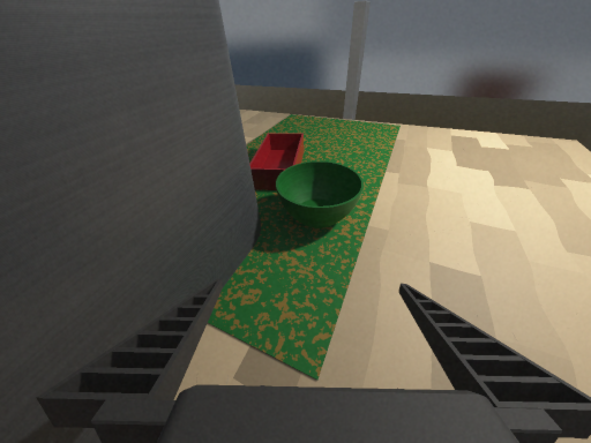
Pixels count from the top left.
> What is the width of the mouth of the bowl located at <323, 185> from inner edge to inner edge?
Around 10 cm
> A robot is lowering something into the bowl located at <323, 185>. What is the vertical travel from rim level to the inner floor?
Around 5 cm
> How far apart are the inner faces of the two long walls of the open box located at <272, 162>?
Around 6 cm
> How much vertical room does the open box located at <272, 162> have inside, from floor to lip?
Around 3 cm
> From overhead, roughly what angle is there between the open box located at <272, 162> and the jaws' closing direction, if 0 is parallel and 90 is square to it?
Around 83 degrees
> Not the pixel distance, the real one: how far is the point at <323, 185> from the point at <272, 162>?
Around 14 cm
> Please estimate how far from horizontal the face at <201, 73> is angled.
Around 90 degrees
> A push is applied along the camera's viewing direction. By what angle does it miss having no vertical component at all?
Around 42 degrees
